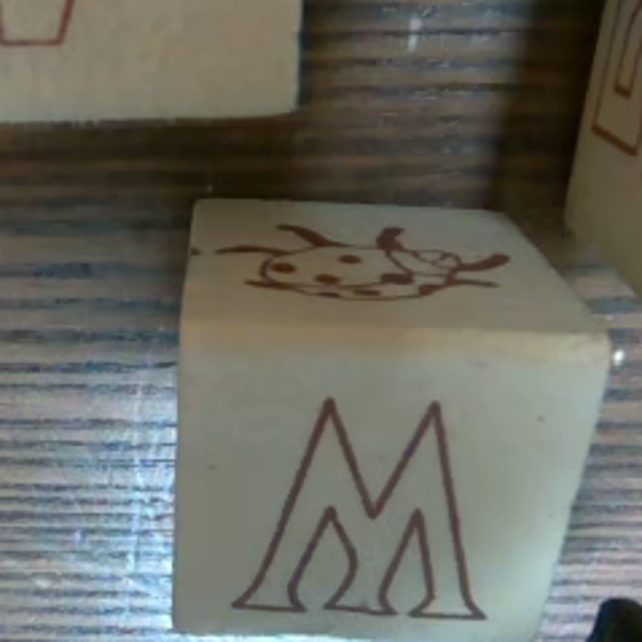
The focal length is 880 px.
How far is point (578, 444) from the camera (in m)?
0.064
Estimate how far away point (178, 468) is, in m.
0.067
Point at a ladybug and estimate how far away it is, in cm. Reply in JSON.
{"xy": [385, 272], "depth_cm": 7.1}
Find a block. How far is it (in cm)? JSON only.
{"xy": [398, 350], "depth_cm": 6.2}
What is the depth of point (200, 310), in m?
0.063
